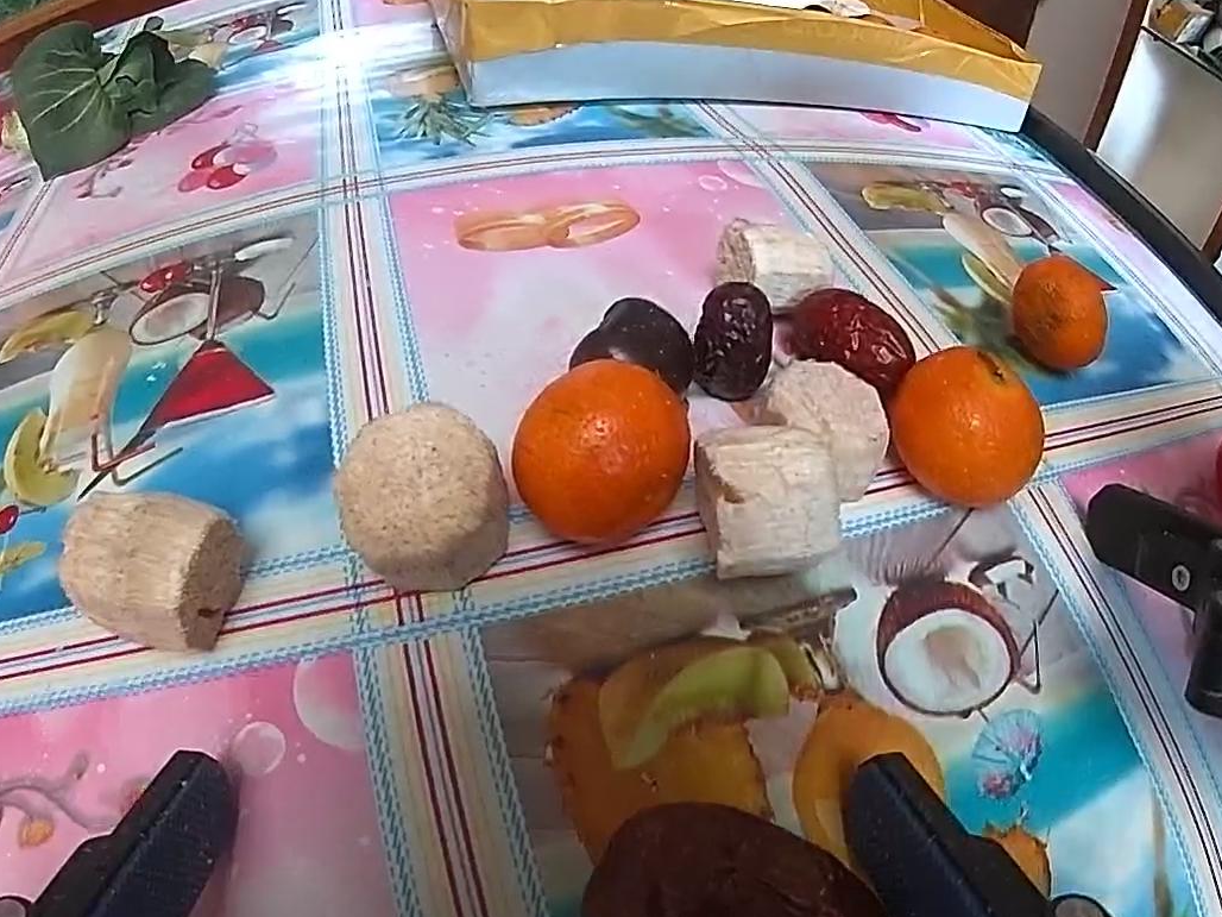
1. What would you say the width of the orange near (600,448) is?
31 millimetres
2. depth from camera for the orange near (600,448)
118 millimetres
